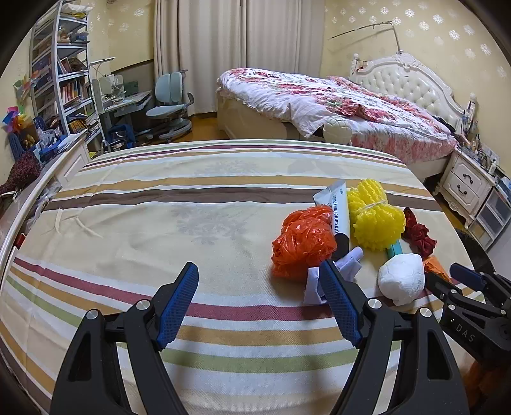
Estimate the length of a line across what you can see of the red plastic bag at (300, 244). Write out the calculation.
Real span ≈ 4.8 cm
Endpoints: (272, 247), (335, 241)
Apparent span = √((335 - 272)² + (247 - 241)²) = 63 px
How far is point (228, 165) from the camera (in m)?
0.288
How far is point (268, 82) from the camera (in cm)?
107.2
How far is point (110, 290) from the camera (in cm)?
13.5
